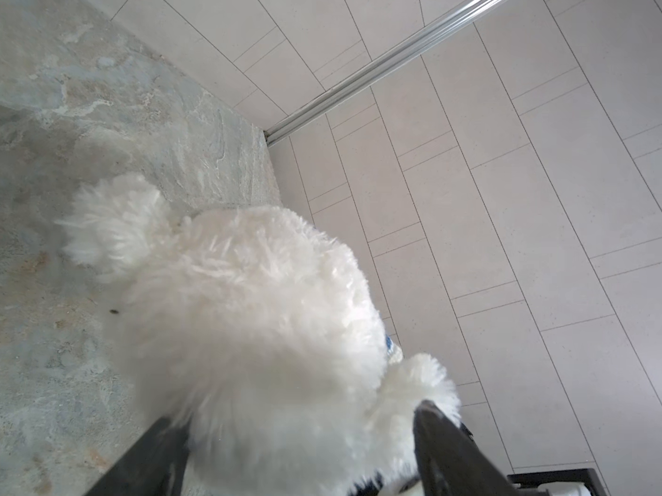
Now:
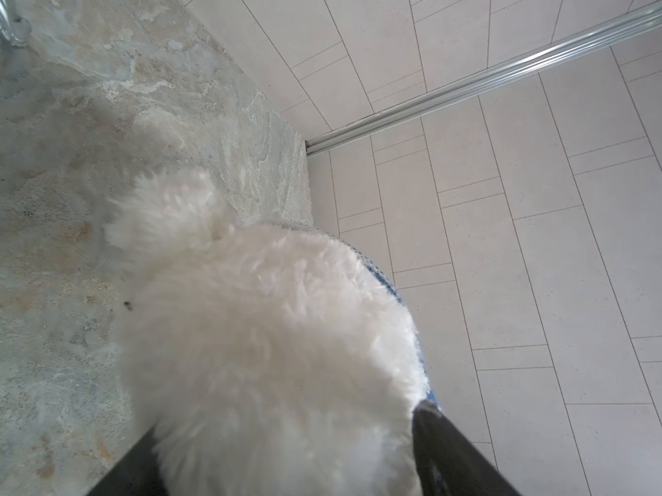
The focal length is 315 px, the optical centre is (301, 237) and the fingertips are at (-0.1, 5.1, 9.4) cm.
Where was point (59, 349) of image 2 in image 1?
[36, 375]
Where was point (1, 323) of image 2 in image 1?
out of view
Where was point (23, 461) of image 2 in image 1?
[19, 483]
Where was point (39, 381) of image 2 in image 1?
[21, 408]
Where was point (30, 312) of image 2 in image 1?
out of view
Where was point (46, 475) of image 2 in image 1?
[44, 491]
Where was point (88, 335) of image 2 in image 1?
[63, 357]
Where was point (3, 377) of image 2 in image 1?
out of view
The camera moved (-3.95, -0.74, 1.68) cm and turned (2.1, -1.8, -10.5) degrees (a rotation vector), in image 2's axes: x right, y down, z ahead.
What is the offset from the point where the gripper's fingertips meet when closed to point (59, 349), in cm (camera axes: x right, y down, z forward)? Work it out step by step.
Same point in image 1: (36, 375)
Lens distortion: small
Corrected for the turn = (36, 375) rotated by (-2.1, 1.8, 10.5) degrees = (28, 336)
Shift in x = 28 - 59 = -31 px
Pixels from centre = 28 - 301 = -273 px
Depth = (focal length * move right - pixels from centre * move ahead) / shift = (315 * (-3.95) - (-273) * 1.68) / (-31) = (-1244.25 - (-458.64)) / (-31) = -785.61 / (-31) = 25.3 cm
Right of the camera ~ -19.4 cm
Down from the camera ~ 8.3 cm
From the fingertips = (right, down, depth) - fingertips = (-19.4, 8.3, 25.3) - (-0.1, 5.1, 9.4) = (-19.3, 3.2, 15.9) cm
Is that point where the fingertips would close? no
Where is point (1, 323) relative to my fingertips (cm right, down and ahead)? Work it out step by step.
Same point in image 1: out of view, so can't triangulate
Depth ~ 23.2 cm
Right of the camera ~ -22.1 cm
Down from the camera ~ 5.8 cm
From the fingertips = (right, down, depth) - fingertips = (-22.1, 5.8, 23.2) - (-0.1, 5.1, 9.4) = (-22.0, 0.7, 13.8) cm
Is that point where the fingertips would close? no
